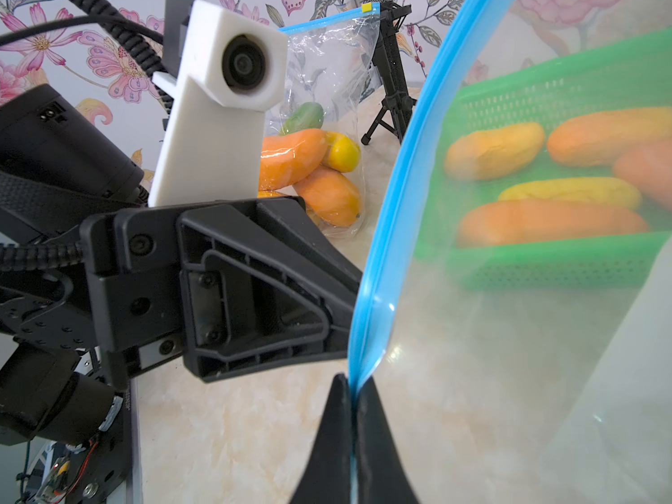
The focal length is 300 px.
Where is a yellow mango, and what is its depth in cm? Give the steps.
Position in the image: (491, 153)
Opposite edges: (490, 130), (499, 176)
Size in pixels = sqrt((499 - 490)^2 + (176 - 130)^2) = 47 px
Actual size: about 5.5 cm
Depth = focal length * actual size / size in pixels = 300 * 5.5 / 47 = 35.1 cm
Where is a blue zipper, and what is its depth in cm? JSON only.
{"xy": [458, 58], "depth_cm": 7.2}
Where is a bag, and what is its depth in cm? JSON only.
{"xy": [311, 149], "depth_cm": 38.7}
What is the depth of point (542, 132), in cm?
34.9
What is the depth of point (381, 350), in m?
0.085
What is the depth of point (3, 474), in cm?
37.7
